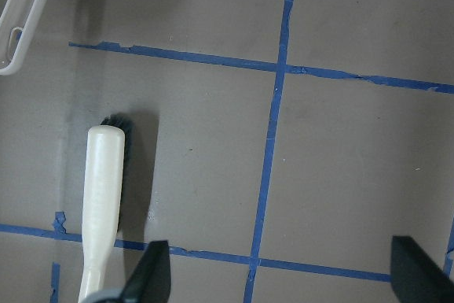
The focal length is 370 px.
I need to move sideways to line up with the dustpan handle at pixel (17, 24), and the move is 0.242 meters to the left.
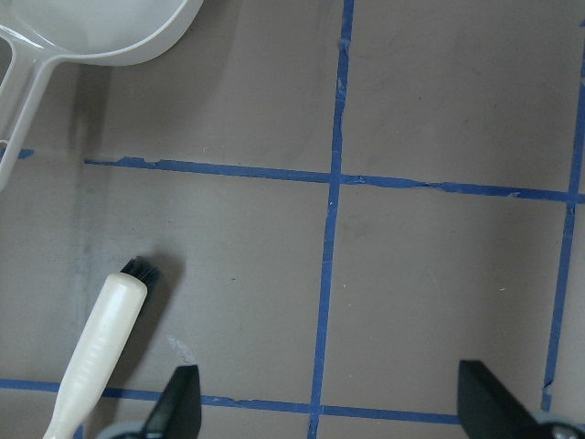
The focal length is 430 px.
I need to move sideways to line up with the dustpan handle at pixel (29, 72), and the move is 0.235 meters to the left.
